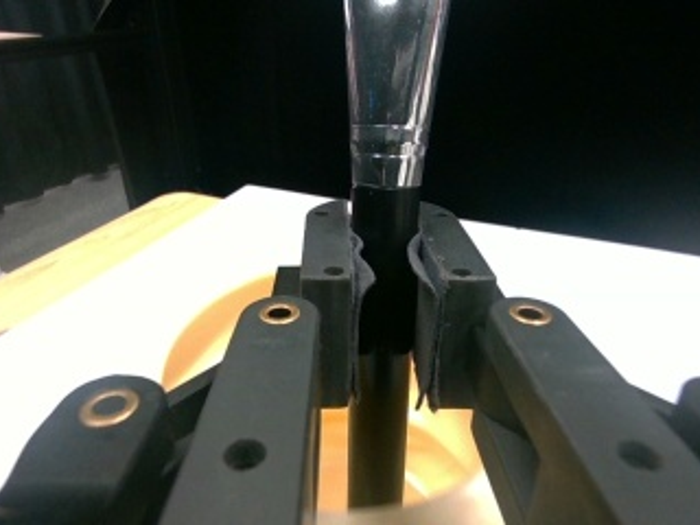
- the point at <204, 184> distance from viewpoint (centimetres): 111.3
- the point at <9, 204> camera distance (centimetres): 191.7
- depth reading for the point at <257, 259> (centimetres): 34.9
